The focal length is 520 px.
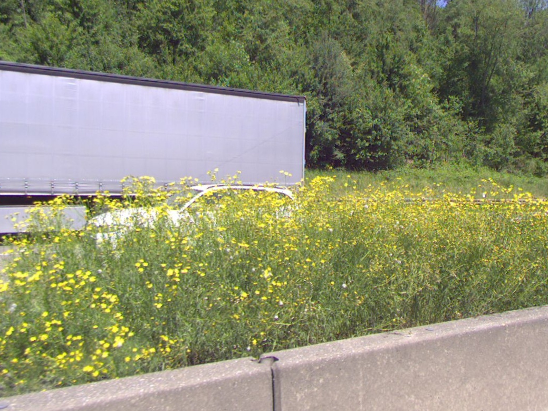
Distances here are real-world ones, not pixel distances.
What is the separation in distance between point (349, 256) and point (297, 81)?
31.7 meters

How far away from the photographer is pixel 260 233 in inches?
101

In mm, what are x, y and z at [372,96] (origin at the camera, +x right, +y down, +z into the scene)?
(6950, -7362, 36286)

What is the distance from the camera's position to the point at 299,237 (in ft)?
8.81

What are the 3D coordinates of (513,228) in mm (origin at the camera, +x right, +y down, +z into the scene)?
(1570, 146, 3412)

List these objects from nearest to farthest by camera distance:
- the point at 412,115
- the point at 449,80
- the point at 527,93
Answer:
the point at 412,115, the point at 527,93, the point at 449,80

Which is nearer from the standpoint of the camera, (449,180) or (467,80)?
(449,180)

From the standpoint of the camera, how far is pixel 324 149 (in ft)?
53.5

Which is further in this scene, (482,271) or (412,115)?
(412,115)

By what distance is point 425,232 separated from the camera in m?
2.98

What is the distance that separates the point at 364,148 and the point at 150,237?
33575 mm

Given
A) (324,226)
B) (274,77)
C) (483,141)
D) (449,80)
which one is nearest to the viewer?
(324,226)

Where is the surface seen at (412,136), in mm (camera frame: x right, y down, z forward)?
(12148, -5816, 45451)

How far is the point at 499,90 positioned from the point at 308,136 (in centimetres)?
4155

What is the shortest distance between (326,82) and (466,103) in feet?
73.8

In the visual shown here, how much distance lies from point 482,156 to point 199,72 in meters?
29.6

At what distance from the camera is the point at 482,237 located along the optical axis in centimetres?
300

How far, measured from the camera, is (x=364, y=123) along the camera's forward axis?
117ft

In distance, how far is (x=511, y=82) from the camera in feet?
161

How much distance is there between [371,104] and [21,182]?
28945 mm

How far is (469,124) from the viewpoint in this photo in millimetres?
48000

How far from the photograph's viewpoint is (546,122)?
55.9 metres
